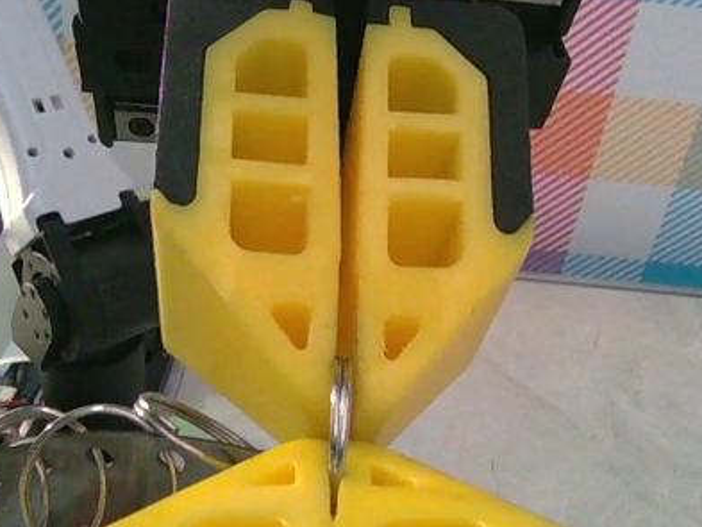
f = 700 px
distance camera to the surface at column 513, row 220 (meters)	0.10
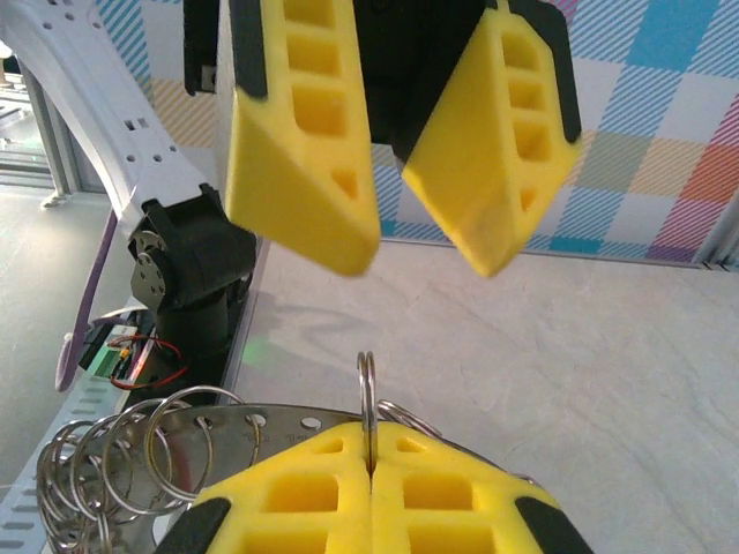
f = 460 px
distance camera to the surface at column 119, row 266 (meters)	0.52
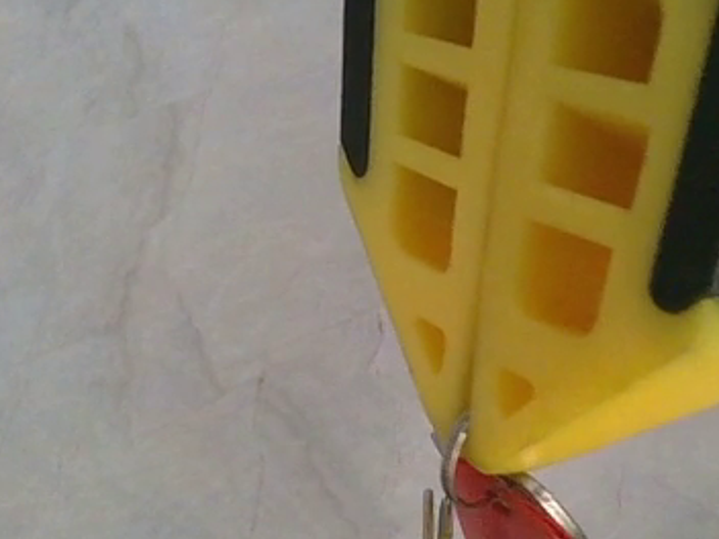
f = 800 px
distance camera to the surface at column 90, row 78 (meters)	0.50
